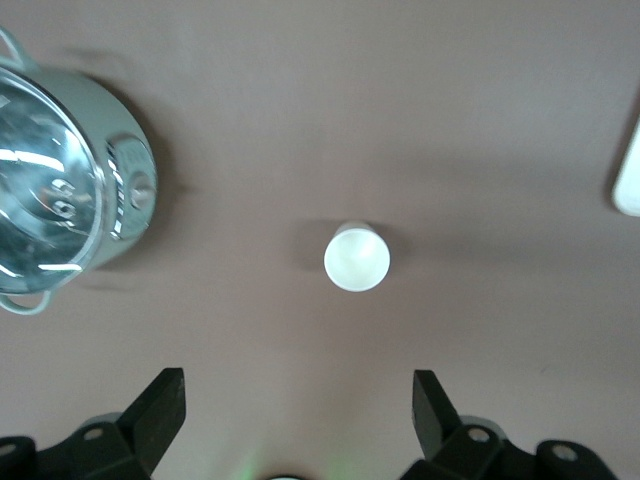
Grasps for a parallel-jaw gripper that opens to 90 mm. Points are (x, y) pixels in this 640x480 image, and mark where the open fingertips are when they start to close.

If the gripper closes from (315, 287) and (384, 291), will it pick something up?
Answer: No

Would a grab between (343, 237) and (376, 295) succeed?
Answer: No

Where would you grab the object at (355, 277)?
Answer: [[320, 257], [391, 247]]

